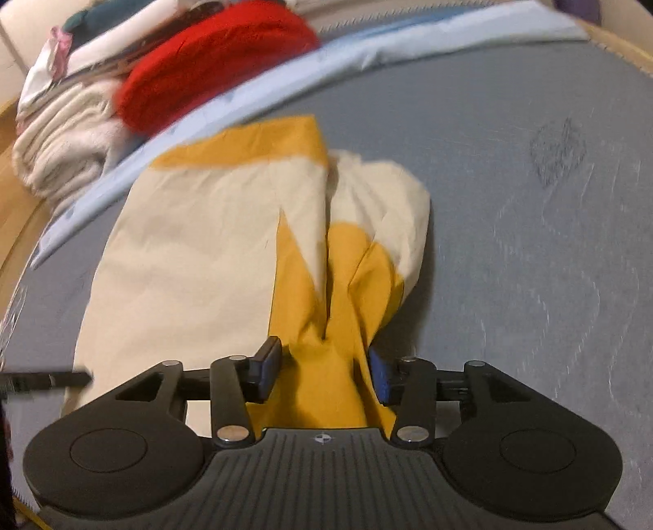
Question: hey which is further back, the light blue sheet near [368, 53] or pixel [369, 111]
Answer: The light blue sheet near [368, 53].

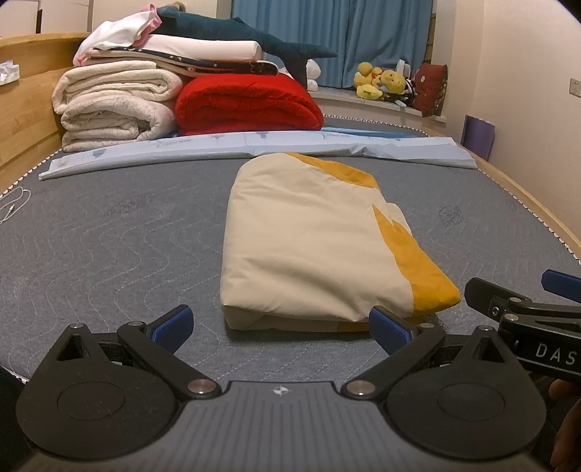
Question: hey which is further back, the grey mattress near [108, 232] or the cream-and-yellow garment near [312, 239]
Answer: The grey mattress.

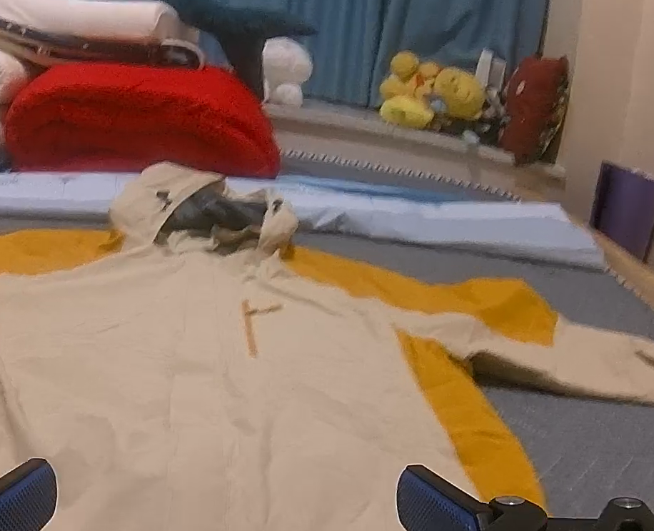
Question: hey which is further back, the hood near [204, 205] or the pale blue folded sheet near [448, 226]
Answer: The pale blue folded sheet.

